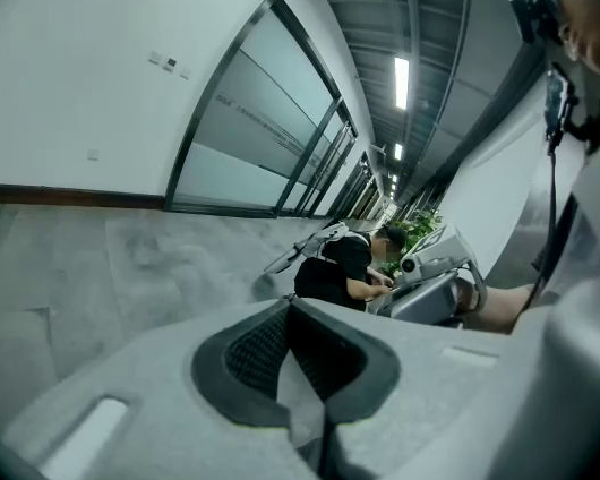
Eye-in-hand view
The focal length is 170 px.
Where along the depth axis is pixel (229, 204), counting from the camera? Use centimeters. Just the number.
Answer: 230.8
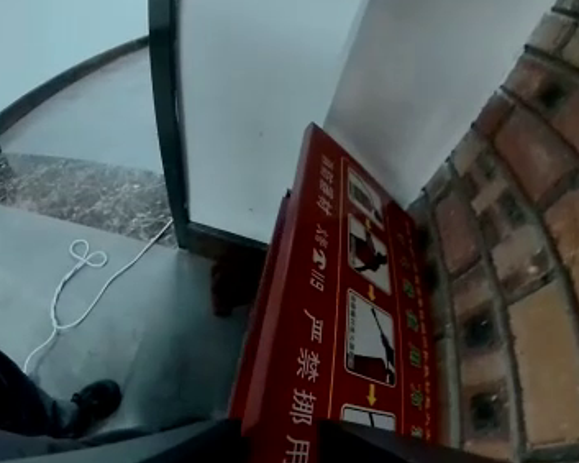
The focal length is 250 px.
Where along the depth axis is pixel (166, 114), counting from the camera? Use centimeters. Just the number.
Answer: 55.3
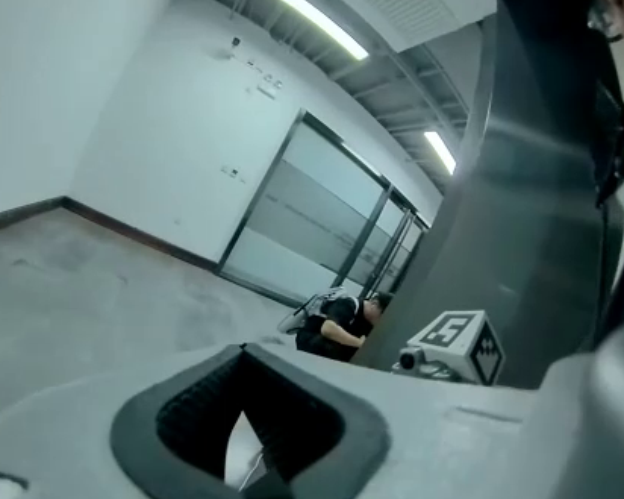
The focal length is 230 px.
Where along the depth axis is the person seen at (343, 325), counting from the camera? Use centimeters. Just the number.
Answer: 174.9
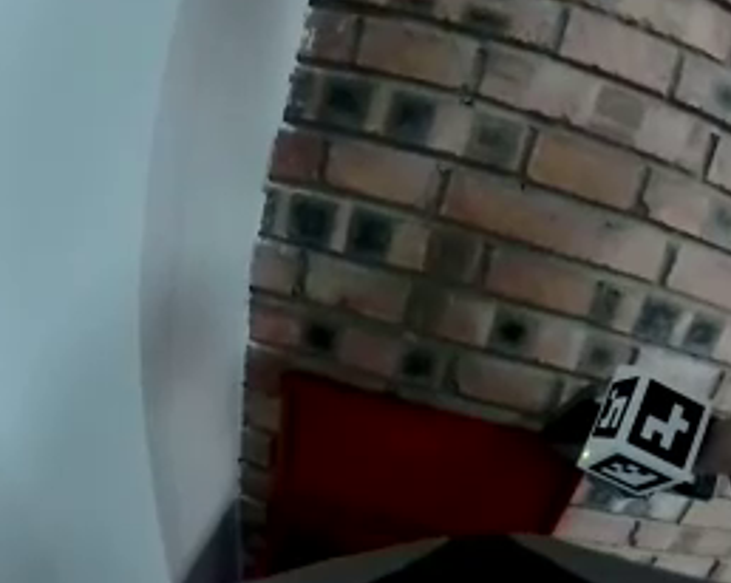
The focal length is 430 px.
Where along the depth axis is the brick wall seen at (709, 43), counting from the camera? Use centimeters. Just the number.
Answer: 30.4
